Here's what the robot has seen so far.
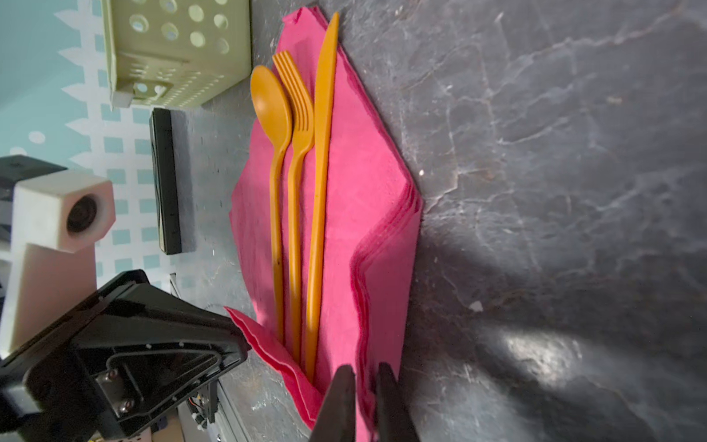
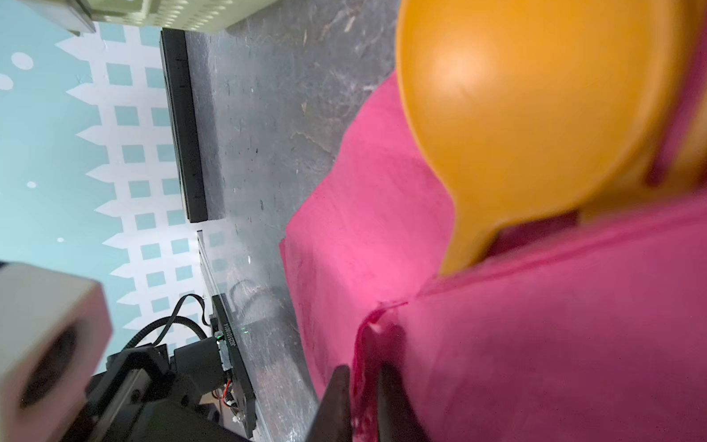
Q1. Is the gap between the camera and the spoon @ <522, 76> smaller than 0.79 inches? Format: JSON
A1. {"value": false}

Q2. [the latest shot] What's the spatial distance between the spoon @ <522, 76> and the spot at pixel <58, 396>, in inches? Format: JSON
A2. {"value_in": 4.7}

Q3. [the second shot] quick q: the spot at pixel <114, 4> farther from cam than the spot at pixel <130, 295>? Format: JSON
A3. {"value": false}

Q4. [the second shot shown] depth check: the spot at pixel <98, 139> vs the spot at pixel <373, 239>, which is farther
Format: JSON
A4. {"value": "spot at pixel <98, 139>"}

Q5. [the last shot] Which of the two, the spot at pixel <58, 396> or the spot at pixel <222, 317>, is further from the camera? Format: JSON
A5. {"value": "spot at pixel <222, 317>"}

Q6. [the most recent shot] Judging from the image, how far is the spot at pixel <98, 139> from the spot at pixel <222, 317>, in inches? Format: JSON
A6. {"value_in": 14.0}

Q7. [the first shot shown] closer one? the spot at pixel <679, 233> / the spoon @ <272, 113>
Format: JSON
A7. {"value": "spot at pixel <679, 233>"}

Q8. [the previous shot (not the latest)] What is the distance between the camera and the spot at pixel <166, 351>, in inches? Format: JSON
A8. {"value_in": 6.5}

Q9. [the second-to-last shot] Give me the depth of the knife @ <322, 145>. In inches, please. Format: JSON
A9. {"value_in": 5.9}

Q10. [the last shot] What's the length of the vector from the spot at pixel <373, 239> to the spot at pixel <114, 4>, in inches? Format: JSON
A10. {"value_in": 5.7}

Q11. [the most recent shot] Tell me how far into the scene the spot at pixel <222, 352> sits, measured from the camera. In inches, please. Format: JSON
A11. {"value_in": 15.4}

